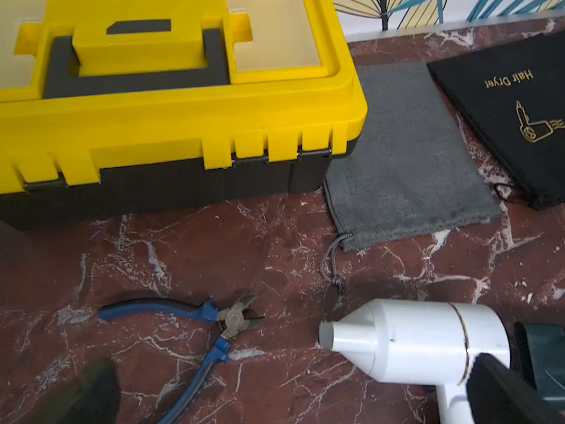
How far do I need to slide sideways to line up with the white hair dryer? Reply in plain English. Measured sideways from the fingers, the position of the white hair dryer is 98 millimeters to the right.
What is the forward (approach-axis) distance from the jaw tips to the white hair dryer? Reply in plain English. To be level with the white hair dryer, the gripper must still advance 144 millimeters.
